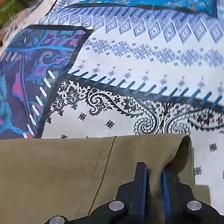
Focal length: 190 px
Q1. Is the khaki pants at 13,190 farther from the camera than the spot at pixel 31,109?
A1. No

Q2. Is the spot at pixel 86,150 farther from the camera than the spot at pixel 126,77?
A2. No

Q3. Is the spot at pixel 74,170 farther from the camera than the spot at pixel 38,51?
A3. No

Q4. Is the spot at pixel 138,53 farther from the camera than the spot at pixel 6,48?
A4. No

Q5. Please determine how far apart the spot at pixel 6,48 and the khaki pants at 13,190 are. Reply in plain English.
A5. Approximately 244 mm.

Q6. Between the spot at pixel 126,77 and the spot at pixel 74,170, what's the distance? Reply in plain English.
A6. Straight line: 107 mm.

